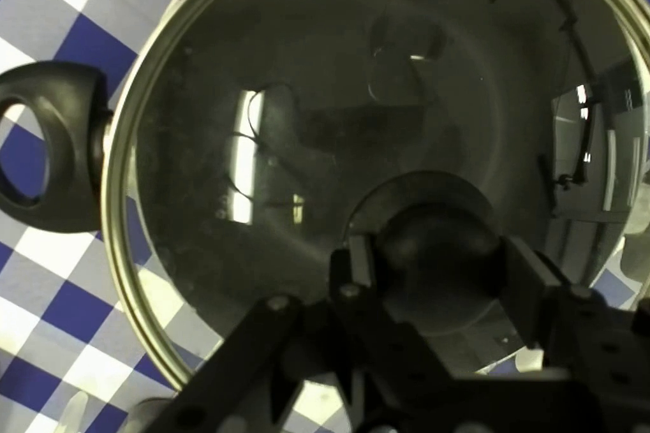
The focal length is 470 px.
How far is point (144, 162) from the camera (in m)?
0.193
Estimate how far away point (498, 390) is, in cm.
9.3
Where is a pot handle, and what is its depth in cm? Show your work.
Pixel: (58, 88)
Edge pixels: (27, 224), (43, 62)
Size in pixels = √((43 − 27)² + (224 − 62)²) = 163 px
Actual size ≈ 7.6 cm
Distance from the camera = focal length × actual size ÷ size in pixels = 470 × 7.6 ÷ 163 = 21.9 cm
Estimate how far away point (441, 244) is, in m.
0.148
